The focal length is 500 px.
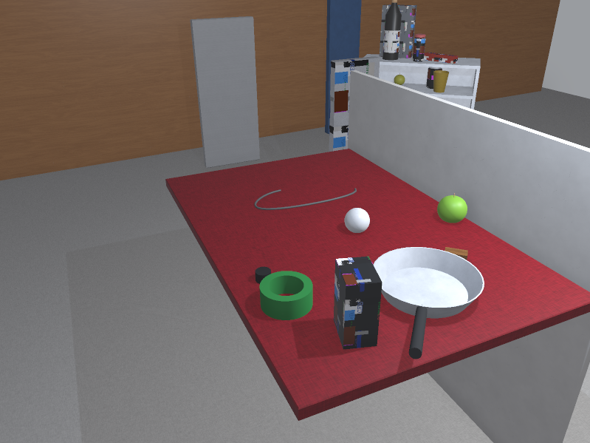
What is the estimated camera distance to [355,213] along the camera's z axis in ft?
4.378

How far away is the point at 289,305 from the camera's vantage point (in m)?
1.023

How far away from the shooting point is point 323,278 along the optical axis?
1176 millimetres

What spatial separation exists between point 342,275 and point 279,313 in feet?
0.626

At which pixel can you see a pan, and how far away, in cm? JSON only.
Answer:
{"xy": [427, 285], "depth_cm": 113.7}

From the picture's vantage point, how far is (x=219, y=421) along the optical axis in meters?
1.611

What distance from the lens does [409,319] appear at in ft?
3.402

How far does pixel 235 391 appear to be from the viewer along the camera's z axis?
1722 millimetres

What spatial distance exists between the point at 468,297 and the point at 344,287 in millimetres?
349

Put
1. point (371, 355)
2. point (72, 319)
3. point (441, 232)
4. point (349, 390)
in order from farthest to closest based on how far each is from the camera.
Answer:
point (72, 319)
point (441, 232)
point (371, 355)
point (349, 390)

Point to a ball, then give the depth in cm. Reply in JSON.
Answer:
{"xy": [357, 220], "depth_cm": 132.8}

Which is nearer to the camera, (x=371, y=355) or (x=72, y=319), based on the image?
(x=371, y=355)

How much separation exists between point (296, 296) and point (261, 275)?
0.471 ft

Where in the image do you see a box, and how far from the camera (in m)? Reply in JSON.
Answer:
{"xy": [357, 302], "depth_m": 0.911}

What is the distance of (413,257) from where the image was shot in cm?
120.7

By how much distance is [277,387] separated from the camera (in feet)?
5.701

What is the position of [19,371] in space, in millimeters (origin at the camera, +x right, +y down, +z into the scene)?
(-998, 544, 1817)

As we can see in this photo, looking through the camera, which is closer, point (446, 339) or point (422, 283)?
point (446, 339)

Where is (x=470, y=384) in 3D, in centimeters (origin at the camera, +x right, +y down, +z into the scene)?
(55.1, 51.0, 157.4)

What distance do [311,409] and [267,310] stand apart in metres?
0.254
